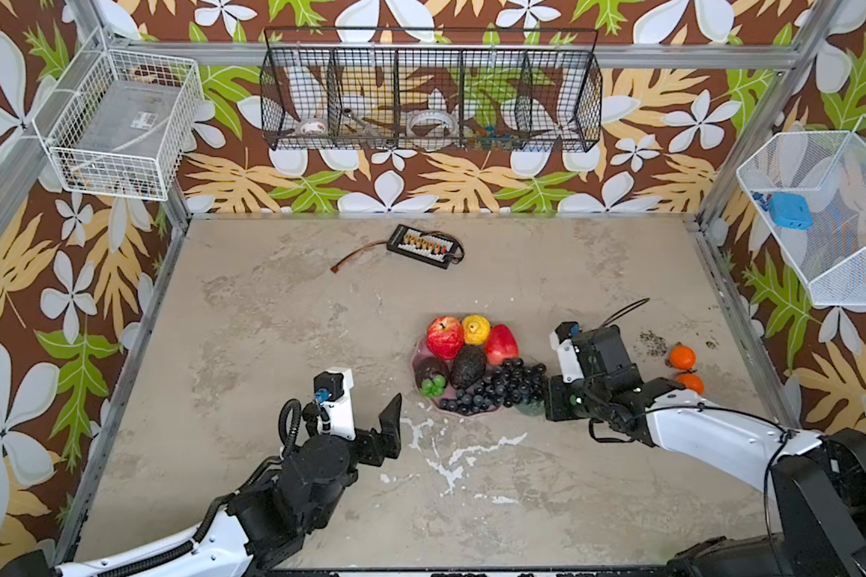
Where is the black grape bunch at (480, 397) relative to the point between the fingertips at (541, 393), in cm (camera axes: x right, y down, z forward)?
-10.6, 0.2, -2.1
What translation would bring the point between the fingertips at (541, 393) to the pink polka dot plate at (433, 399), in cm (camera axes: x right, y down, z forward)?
-18.3, 1.0, 0.1
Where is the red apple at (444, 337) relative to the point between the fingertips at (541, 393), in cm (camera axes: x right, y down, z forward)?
-16.3, -9.2, 1.9
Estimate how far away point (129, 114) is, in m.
0.879
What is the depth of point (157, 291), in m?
1.146
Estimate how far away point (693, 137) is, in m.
1.106
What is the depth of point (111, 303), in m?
0.990
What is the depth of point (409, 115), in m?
0.993
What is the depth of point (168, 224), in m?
1.225
